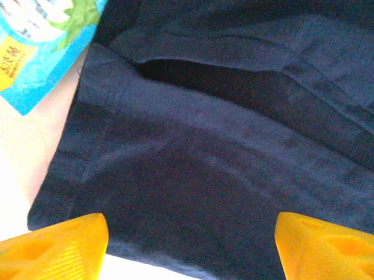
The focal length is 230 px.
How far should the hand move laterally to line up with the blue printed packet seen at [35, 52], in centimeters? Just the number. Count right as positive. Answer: -8.4
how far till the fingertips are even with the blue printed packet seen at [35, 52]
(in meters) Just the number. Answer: 0.062
